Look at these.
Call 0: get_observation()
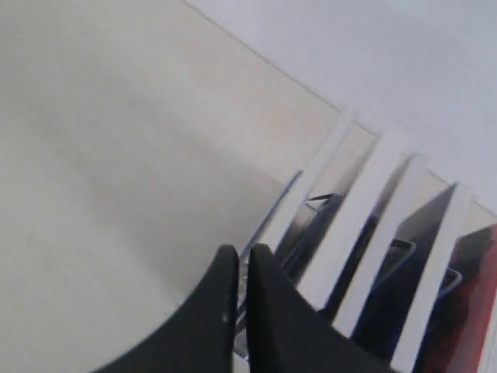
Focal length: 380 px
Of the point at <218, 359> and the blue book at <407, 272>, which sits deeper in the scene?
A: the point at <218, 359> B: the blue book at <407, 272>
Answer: B
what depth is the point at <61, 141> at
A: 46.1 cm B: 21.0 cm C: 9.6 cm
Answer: A
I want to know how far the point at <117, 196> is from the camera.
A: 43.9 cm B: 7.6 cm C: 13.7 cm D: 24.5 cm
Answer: A
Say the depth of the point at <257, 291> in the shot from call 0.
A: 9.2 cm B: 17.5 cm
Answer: A
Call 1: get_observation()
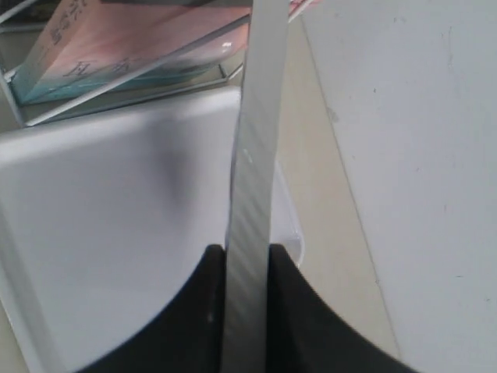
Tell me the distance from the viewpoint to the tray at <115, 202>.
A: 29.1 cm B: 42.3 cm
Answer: A
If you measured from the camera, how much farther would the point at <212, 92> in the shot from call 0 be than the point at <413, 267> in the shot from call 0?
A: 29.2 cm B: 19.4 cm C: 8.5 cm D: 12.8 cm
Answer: A
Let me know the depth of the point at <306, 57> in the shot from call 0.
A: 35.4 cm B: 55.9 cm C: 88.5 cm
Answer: B
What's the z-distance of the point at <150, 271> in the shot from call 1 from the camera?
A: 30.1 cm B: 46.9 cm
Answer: A
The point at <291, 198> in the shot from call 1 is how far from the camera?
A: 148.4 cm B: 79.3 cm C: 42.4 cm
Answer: C
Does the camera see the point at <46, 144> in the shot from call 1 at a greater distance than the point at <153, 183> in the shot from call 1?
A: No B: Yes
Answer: A
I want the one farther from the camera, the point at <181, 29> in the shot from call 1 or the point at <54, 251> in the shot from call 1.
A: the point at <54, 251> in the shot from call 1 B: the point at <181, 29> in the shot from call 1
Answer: A
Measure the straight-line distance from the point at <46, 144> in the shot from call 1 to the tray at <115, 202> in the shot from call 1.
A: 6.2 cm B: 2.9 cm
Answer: A
